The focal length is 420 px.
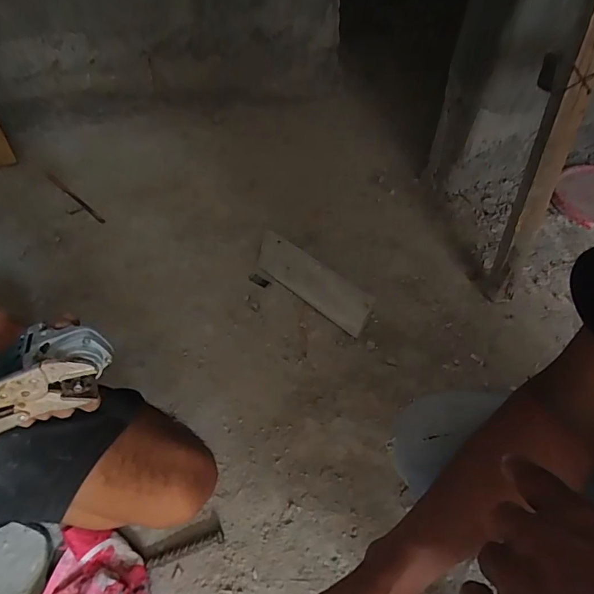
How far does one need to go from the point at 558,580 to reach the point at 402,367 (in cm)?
70.7

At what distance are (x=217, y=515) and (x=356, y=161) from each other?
114.3cm

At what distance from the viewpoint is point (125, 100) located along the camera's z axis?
4.857 feet

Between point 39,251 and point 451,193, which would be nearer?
point 39,251

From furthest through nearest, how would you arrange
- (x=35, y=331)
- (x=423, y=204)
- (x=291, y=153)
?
(x=291, y=153)
(x=423, y=204)
(x=35, y=331)

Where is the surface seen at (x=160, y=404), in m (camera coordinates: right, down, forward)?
(-0.249, 0.197, 0.793)

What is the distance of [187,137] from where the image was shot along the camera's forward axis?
146.4 centimetres

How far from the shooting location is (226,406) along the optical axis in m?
0.794

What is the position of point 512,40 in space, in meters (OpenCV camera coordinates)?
(0.497, -0.590, 0.929)

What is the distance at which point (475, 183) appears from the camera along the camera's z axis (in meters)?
1.262

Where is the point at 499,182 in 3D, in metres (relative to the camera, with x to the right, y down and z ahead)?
(0.648, -0.368, 1.310)

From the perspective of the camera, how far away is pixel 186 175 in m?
1.433

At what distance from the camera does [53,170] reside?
1.308m

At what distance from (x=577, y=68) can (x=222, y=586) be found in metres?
0.962

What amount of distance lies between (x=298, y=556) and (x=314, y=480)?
0.111m

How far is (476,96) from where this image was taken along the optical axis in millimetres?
1053

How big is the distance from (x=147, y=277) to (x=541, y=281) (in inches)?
37.95

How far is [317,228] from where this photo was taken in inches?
44.50

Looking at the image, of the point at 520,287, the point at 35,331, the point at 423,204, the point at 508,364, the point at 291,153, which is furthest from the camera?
the point at 291,153

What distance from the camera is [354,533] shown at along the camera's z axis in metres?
0.658

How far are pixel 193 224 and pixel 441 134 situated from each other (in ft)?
2.444

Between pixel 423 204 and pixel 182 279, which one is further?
pixel 423 204

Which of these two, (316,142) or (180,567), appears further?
(316,142)
